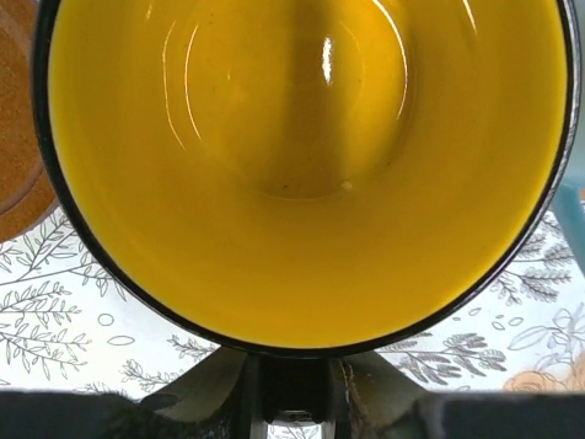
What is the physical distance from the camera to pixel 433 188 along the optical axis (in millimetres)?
111

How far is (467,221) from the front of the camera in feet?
0.308

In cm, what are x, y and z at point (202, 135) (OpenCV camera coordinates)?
(-2.5, -2.3, 13.8)

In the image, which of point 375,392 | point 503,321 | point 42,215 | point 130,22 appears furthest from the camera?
point 503,321

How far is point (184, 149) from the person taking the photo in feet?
0.417

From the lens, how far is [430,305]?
0.084 meters

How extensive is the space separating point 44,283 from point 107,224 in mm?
137

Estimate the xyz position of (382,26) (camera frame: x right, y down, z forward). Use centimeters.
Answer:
(2.6, -5.6, 14.2)

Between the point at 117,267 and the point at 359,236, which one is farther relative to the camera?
the point at 359,236

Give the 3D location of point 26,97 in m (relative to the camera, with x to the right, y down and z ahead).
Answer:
(-0.098, -0.045, 0.180)

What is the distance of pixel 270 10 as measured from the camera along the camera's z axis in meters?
0.143

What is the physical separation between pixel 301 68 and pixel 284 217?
0.046 meters

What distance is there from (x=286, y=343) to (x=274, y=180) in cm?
6.7

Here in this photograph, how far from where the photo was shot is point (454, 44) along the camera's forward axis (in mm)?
115

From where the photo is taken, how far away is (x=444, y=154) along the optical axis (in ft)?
0.378

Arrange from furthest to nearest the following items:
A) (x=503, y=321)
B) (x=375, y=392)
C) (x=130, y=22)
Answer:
(x=503, y=321) → (x=130, y=22) → (x=375, y=392)

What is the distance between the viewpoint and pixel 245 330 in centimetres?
8.9

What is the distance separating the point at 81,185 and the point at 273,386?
58 millimetres

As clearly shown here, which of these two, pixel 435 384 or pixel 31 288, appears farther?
pixel 435 384

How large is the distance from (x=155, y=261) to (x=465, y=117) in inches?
2.96

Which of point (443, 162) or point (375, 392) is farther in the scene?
point (443, 162)

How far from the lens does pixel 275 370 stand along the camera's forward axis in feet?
0.340
